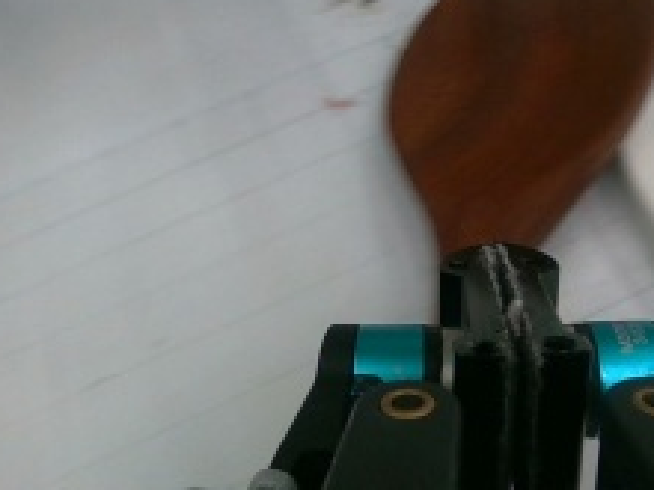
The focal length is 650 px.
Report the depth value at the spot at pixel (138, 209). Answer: ~19.8 centimeters.
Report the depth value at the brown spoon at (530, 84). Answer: ~15.8 centimeters.
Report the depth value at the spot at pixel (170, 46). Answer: ~24.1 centimeters.
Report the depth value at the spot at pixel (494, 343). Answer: ~7.1 centimeters.
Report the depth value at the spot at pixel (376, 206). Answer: ~17.4 centimeters.
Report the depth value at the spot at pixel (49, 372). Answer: ~17.3 centimeters.
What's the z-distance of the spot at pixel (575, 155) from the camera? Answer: ~13.9 centimeters.
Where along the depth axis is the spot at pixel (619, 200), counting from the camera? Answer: ~15.3 centimeters.
